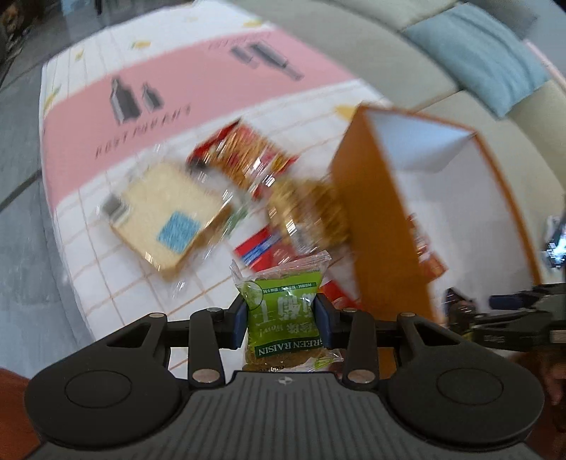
(1) Locate the desk and estimate the distance from the camera (inches).
Solution: 117,283, 9.5 inches
(2) Where in the image do you see the green raisin pack, and how far from the camera (in inches)?
Solution: 284,314, 5.0 inches
